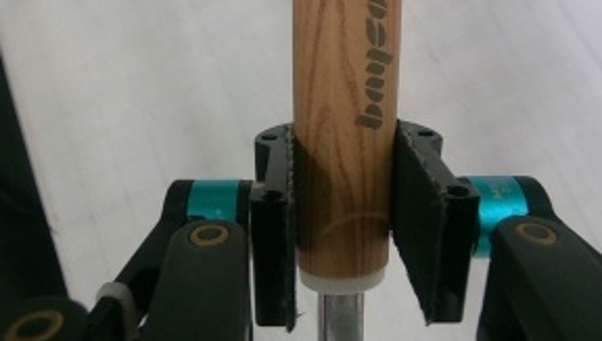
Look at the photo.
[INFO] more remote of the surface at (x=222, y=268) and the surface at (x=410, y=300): the surface at (x=410, y=300)
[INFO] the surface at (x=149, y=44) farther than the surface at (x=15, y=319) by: 183 millimeters
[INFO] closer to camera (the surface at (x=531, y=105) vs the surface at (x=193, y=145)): the surface at (x=531, y=105)
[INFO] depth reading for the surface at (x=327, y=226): 93 millimeters
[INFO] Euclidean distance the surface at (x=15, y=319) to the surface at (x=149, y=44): 206 millimeters
